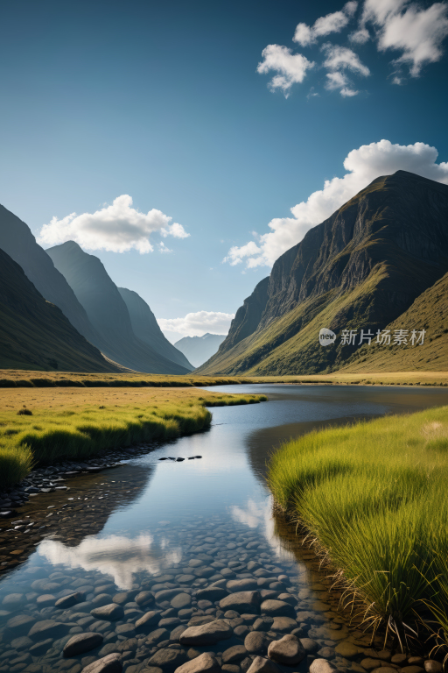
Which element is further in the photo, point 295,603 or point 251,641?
point 295,603

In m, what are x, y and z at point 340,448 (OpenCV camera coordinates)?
(4.83, 4.69, 14.75)

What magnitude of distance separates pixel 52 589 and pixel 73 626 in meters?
1.61

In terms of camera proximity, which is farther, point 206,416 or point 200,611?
point 206,416

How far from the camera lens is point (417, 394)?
76.1m

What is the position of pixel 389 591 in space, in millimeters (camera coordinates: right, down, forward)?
(2648, 4106, 5688)

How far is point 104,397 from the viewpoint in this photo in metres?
52.3

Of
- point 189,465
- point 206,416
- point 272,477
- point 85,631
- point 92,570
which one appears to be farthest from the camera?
point 206,416

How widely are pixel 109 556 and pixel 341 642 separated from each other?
19.0 ft

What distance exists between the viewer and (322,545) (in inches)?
345

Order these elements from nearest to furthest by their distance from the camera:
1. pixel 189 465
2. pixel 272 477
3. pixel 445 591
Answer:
pixel 445 591 < pixel 272 477 < pixel 189 465

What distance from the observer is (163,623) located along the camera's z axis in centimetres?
630

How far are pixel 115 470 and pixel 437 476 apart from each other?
1536 cm

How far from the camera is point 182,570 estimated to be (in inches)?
325

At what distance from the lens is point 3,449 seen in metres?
15.0

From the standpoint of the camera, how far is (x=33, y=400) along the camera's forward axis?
42.0m

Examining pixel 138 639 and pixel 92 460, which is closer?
pixel 138 639

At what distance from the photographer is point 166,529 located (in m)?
10.9

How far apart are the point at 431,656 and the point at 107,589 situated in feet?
19.6

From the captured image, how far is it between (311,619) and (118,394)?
5861 centimetres

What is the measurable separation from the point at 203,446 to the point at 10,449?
14.3 m

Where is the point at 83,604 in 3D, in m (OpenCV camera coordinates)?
(-2.74, 5.25, 6.93)

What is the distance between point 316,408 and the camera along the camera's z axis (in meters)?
55.1
